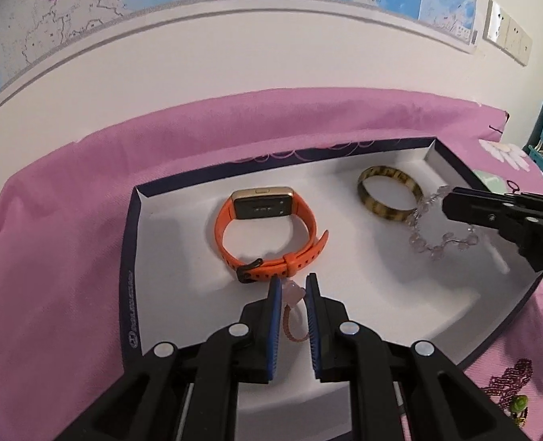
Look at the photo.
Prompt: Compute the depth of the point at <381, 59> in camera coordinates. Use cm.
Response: Looks like 24.2 cm.

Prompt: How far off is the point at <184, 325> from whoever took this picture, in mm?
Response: Roughly 130 mm.

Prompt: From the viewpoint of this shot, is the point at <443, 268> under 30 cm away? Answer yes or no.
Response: Yes.

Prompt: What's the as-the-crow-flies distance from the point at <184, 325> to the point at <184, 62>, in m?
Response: approx 0.233 m

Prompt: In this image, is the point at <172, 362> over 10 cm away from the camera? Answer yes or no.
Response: No.

